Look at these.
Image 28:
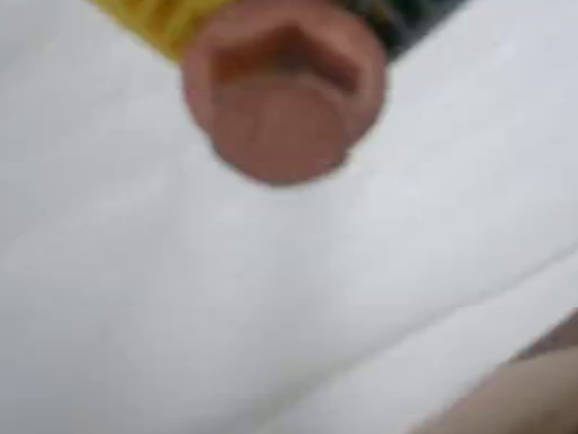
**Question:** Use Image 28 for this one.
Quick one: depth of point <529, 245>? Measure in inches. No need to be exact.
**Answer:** ~7 inches.

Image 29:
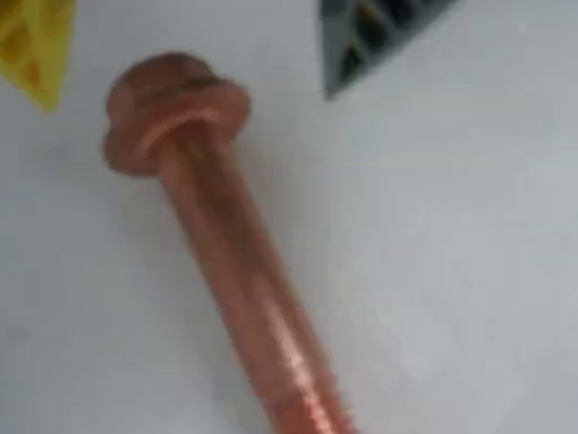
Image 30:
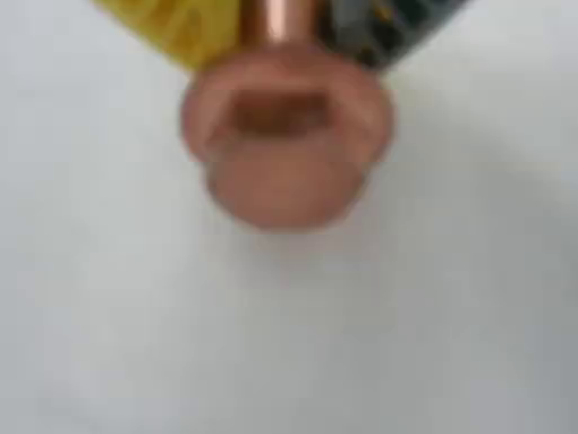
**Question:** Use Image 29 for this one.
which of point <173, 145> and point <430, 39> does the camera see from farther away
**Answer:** Point <430, 39>.

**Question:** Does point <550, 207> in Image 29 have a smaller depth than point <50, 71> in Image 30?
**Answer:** No.

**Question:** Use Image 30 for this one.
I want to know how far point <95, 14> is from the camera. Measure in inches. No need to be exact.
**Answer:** ~4 inches.

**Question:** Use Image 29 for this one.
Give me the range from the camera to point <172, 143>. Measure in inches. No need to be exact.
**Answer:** ~5 inches.

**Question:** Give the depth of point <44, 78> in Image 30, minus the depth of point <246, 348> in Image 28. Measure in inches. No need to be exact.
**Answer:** -4 inches.

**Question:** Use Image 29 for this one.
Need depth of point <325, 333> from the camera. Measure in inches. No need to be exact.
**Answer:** ~7 inches.

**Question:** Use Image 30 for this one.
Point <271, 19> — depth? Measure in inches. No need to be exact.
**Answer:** ~4 inches.

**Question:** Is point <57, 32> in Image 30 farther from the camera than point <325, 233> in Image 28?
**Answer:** No.

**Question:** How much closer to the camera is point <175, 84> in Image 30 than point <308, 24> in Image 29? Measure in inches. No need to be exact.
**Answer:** 1 inch.

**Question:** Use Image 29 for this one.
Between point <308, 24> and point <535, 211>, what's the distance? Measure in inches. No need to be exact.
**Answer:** ~4 inches.

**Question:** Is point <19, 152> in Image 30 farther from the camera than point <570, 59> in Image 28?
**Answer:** No.

